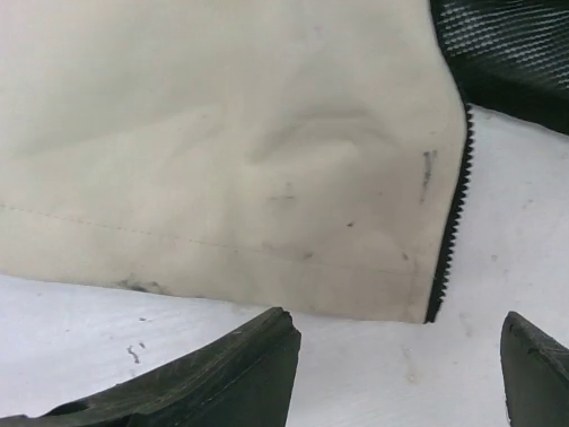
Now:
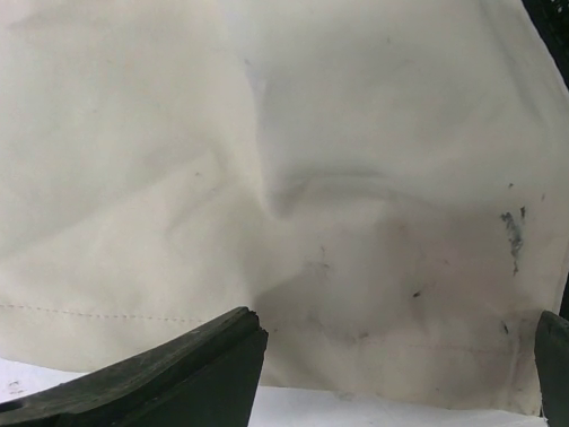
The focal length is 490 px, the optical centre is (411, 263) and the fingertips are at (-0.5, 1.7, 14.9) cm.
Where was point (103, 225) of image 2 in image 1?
[117, 144]
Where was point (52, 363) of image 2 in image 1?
[24, 270]
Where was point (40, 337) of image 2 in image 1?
[22, 240]
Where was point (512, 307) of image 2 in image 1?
[415, 238]
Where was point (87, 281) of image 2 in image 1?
[88, 191]
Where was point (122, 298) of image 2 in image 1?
[115, 211]
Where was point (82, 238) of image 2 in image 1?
[97, 152]
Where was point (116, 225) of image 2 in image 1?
[129, 146]
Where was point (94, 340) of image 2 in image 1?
[78, 248]
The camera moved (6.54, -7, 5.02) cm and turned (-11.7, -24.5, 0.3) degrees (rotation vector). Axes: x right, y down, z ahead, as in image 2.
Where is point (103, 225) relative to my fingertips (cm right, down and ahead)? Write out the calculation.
In image 1: (117, 144)
Lens distortion: small
With the camera's turn undone = (117, 144) rotated by (11.7, 24.5, -0.3) degrees = (345, 57)
Disparity in x = 345 - 103 = 242 px
Pixels from centre = 345 - 411 = -66 px
Depth = (focal length * move right - pixels from centre * move ahead) / disparity = (490 * 6.54 - (-66) * 5.02) / 242 = (3204.6 - (-331.32)) / 242 = 3535.92 / 242 = 14.6 cm
Right of the camera = (x - centre x) * depth / focal length = (103 - 411) * 14.6 / 490 = -9.2 cm
Down from the camera = (y - centre y) * depth / focal length = (225 - 263) * 14.6 / 490 = -1.1 cm
From the fingertips = (right, down, depth) - fingertips = (-9.2, -1.1, 14.6) - (-0.5, 1.7, 14.9) = (-8.7, -2.8, -0.3) cm
Between the fingers? no
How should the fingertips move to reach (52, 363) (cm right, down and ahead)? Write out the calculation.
In image 1: (24, 270)
Lens distortion: small
With the camera's turn undone = (24, 270) rotated by (11.7, 24.5, -0.3) degrees = (288, 177)
Disparity in x = 288 - 52 = 236 px
Pixels from centre = 288 - 411 = -123 px
Depth = (focal length * move right - pixels from centre * move ahead) / disparity = (490 * 6.54 - (-123) * 5.02) / 236 = (3204.6 - (-617.46)) / 236 = 3822.06 / 236 = 16.2 cm
Right of the camera = (x - centre x) * depth / focal length = (52 - 411) * 16.2 / 490 = -11.9 cm
Down from the camera = (y - centre y) * depth / focal length = (363 - 263) * 16.2 / 490 = 3.3 cm
From the fingertips = (right, down, depth) - fingertips = (-11.9, 3.3, 16.2) - (-0.5, 1.7, 14.9) = (-11.4, 1.6, 1.3) cm
Between the fingers? no
